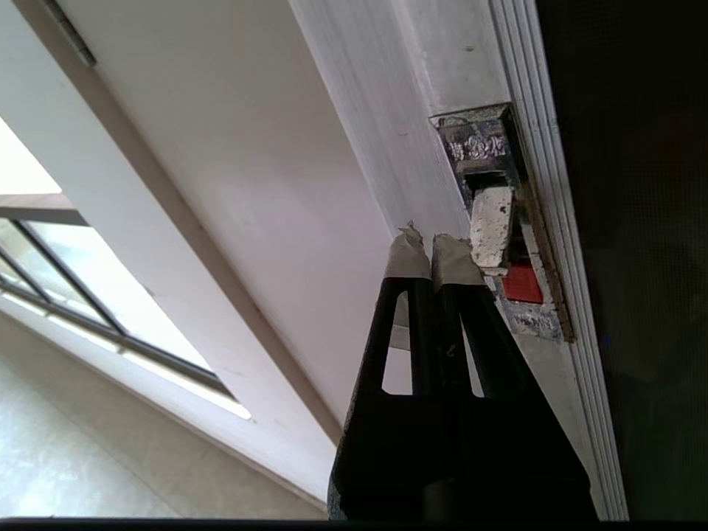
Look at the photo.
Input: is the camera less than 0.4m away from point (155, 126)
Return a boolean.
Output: False
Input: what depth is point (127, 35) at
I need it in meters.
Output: The depth is 0.556m.
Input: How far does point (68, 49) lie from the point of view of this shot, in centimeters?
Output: It's roughly 64.2cm from the lens.
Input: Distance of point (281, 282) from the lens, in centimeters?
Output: The camera is 76.1cm from point (281, 282).
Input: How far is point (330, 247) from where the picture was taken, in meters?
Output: 0.608m from the camera.
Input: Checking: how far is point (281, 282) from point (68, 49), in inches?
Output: I'd say 16.4in.
